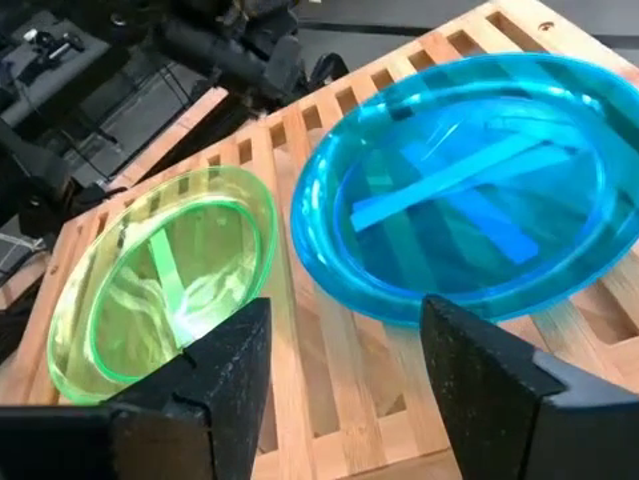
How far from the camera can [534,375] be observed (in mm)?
67

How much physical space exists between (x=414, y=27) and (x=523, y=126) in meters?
2.55

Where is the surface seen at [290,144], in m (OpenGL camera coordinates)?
(-0.020, 0.065, -0.297)

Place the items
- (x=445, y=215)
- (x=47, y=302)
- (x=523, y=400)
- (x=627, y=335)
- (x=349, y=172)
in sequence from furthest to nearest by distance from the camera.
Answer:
(x=47, y=302) → (x=349, y=172) → (x=445, y=215) → (x=627, y=335) → (x=523, y=400)

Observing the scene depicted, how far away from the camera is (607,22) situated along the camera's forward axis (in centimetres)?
181.5

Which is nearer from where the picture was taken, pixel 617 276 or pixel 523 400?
pixel 523 400

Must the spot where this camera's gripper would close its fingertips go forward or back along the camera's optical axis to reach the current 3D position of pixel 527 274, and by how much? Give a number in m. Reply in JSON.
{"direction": "forward", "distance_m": 0.054}

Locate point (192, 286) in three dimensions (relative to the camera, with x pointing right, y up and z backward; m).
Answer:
(-0.075, -0.027, -0.254)

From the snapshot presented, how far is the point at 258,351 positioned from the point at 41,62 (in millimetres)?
1056

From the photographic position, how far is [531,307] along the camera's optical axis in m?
0.15

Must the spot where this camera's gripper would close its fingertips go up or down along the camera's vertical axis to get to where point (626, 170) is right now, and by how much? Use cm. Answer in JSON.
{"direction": "up", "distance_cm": 4.5}

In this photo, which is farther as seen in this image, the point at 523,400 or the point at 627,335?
the point at 627,335

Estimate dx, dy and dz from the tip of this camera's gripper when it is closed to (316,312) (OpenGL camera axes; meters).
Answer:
(-0.009, -0.016, -0.098)

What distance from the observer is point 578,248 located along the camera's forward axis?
6.21 inches

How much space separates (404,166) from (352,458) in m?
0.14

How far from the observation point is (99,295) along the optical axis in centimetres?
27.5

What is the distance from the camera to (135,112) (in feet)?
10.98

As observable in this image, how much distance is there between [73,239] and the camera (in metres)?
0.36

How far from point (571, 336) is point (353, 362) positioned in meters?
0.08

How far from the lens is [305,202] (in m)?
0.23

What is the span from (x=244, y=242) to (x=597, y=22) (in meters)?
2.19

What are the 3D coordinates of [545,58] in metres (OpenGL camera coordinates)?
(0.108, 0.087, -0.210)

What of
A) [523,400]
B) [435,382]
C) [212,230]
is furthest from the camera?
[212,230]

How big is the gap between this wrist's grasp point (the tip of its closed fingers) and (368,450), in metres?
0.08

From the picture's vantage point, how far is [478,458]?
3.07 inches

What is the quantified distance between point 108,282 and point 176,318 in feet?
0.23
